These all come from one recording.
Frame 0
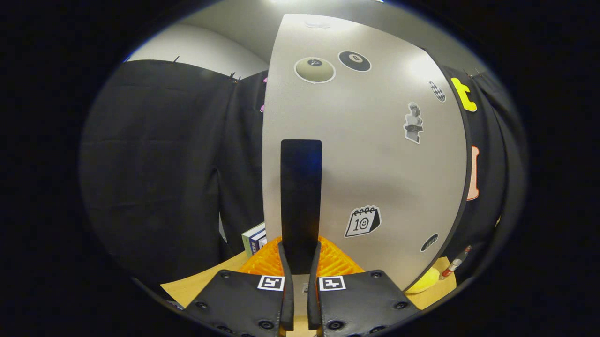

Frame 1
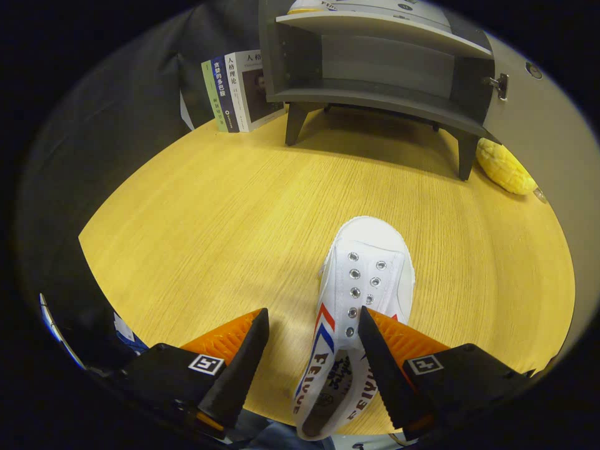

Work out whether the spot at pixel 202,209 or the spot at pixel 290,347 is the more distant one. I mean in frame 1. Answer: The spot at pixel 202,209.
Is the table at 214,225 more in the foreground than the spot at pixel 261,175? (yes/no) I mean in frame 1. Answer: Yes.
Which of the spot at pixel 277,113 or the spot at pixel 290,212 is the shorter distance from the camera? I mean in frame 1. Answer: The spot at pixel 290,212.
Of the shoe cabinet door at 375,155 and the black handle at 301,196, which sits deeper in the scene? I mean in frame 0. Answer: The shoe cabinet door.
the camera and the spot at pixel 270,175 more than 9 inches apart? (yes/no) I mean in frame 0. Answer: No.
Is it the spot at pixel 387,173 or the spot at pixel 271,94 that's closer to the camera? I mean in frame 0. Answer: The spot at pixel 271,94.
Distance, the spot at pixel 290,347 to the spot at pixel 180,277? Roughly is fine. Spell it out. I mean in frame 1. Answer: Six inches.
